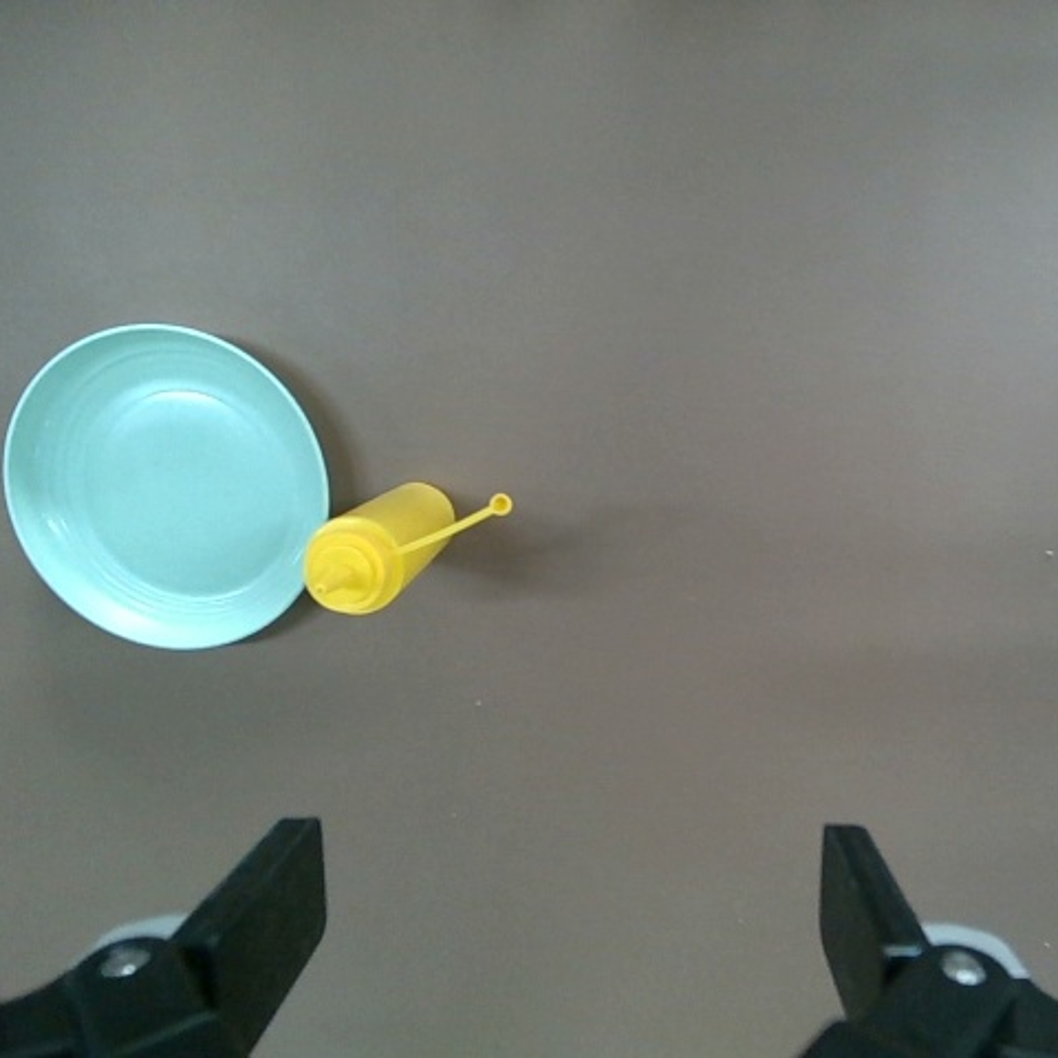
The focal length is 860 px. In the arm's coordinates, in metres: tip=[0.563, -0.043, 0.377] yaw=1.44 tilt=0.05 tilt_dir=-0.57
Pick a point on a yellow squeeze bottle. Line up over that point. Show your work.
Yellow squeeze bottle: at (369, 552)
Where the gripper would land: (625, 532)
Error right in the picture ~ -0.114 m
Error up in the picture ~ 0.015 m (as if seen from straight overhead; perspective puts the point's pixel below the landing spot)
Picture right, in the arm's axes = (cos(yaw), sin(yaw)) = (cos(1.44), sin(1.44)) = (0.130, 0.991)
Picture up, in the arm's axes = (-sin(yaw), cos(yaw)) = (-0.991, 0.130)
Move = error right * picture right + error up * picture up = -0.114 * (0.130, 0.991) + 0.015 * (-0.991, 0.130) = (-0.030, -0.111) m
New position = tip + move = (0.563, -0.043) + (-0.030, -0.111) = (0.533, -0.154) m
Distance to move = sqrt((-0.030)**2 + (-0.111)**2) = 0.115 m
Lined up to begin with (within 0.02 m)? 0.115 >= 0.02, so no
